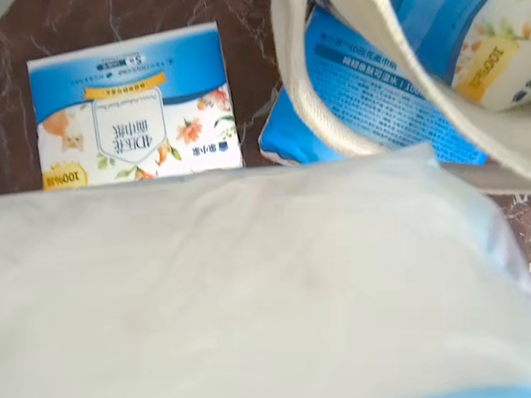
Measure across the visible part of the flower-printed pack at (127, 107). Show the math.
Real size ≈ 12.6 cm
Opposite edges: (37, 120), (229, 94)
Size in pixels = √((229 − 37)² + (120 − 94)²) = 194 px
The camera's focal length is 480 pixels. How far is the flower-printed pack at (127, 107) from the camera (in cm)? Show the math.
Distance from the camera = focal length × real size / size in pixels = 480 × 12.6 / 194 = 31.2 cm
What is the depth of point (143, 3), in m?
0.39
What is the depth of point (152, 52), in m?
0.31
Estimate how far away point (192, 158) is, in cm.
30.2
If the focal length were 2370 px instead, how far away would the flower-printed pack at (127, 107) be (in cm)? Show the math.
Distance from the camera = focal length × real size / size in pixels = 2370 × 12.6 / 194 = 153.9 cm
